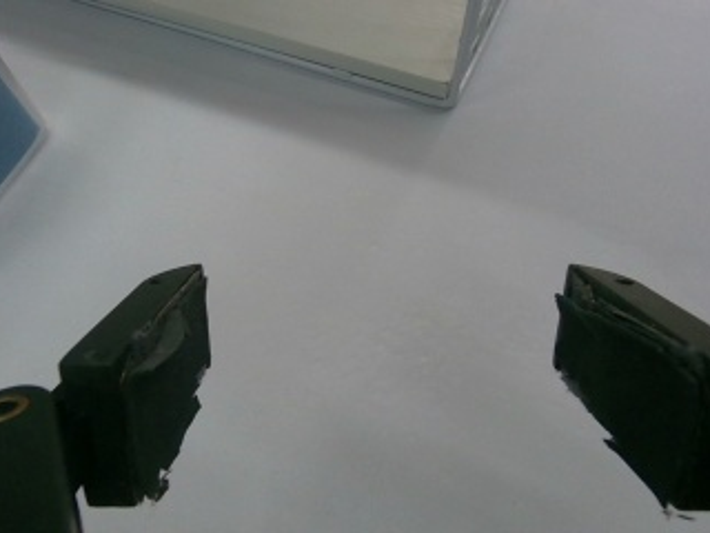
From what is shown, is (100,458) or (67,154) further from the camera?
(67,154)

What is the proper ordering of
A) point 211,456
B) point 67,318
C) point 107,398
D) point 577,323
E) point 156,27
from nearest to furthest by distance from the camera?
point 107,398, point 577,323, point 211,456, point 67,318, point 156,27

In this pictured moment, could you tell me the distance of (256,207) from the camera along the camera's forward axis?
21.4 cm

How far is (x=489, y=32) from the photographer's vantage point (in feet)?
0.873

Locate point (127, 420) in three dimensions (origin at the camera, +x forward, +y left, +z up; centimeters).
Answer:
(6.5, 3.1, -2.1)

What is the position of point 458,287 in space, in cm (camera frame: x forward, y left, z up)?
(19.4, -4.1, -0.8)

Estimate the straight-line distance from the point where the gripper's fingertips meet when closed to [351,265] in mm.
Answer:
87

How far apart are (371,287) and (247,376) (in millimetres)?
59

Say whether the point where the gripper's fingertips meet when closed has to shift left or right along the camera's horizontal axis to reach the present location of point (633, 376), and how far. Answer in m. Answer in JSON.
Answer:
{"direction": "right", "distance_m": 0.039}

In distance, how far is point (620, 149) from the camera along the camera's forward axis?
22.8 cm

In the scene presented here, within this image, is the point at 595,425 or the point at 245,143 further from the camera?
the point at 245,143

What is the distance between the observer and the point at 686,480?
6.9 centimetres

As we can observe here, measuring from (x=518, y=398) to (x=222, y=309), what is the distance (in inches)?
4.55

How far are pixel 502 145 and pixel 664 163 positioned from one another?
0.073 m

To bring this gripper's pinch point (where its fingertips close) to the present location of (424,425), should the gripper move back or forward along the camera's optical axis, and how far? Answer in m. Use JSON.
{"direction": "forward", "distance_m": 0.056}

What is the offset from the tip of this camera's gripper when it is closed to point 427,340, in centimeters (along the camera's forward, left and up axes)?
(7.1, -2.2, -2.2)

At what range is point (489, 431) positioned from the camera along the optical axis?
0.167 metres

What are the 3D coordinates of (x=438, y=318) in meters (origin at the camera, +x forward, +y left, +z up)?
(0.188, -0.032, -0.020)

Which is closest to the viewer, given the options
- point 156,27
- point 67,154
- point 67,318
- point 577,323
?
point 577,323

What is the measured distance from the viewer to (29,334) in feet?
0.607

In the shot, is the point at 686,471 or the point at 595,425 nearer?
the point at 686,471

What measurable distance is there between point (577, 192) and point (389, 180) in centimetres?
8.4

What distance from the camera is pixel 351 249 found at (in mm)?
203

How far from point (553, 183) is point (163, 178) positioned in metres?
0.179

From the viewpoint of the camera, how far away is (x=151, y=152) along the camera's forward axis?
230mm

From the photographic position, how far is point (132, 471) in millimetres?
67
